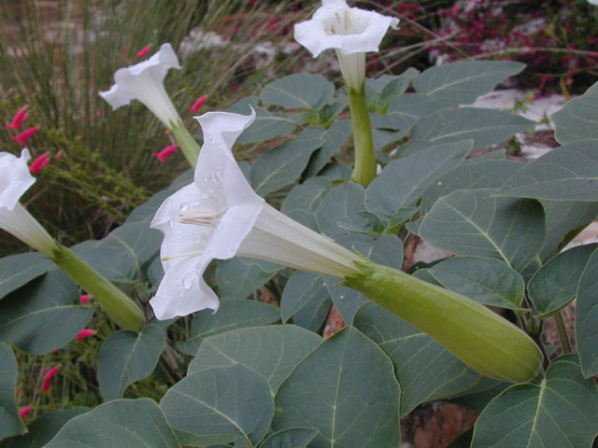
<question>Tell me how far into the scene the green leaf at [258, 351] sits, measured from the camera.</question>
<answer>about 43.1cm</answer>
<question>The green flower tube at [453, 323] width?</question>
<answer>about 2.2cm</answer>
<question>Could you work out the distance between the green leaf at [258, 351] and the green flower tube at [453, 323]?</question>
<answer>about 9.9cm</answer>
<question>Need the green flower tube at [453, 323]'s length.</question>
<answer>about 9.1cm</answer>
